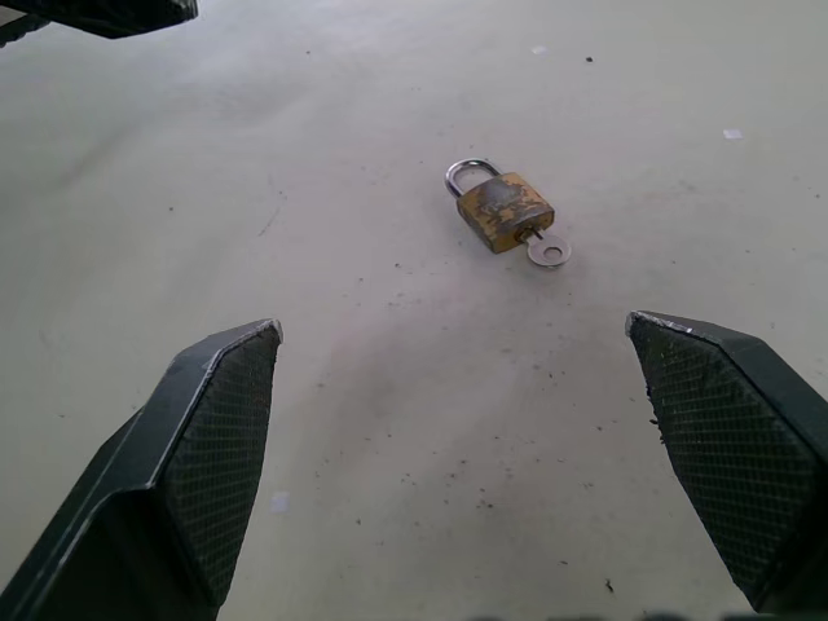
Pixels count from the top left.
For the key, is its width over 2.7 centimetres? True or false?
false
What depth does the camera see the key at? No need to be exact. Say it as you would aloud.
sixteen centimetres
